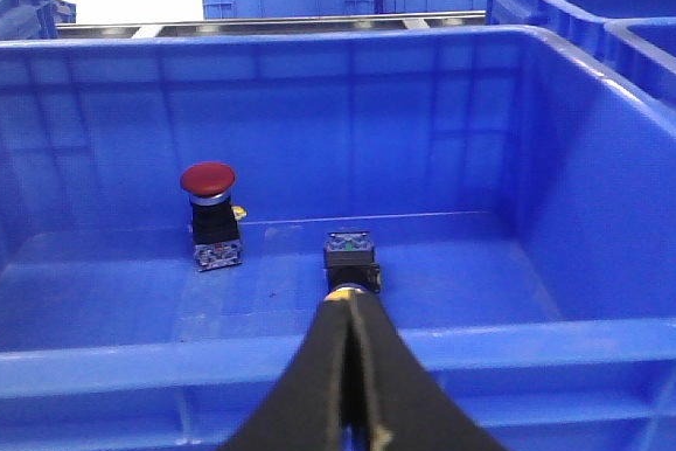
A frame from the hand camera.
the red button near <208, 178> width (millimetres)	36
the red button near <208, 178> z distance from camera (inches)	15.5
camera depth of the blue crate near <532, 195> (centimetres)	41.3
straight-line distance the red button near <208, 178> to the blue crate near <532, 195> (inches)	9.1
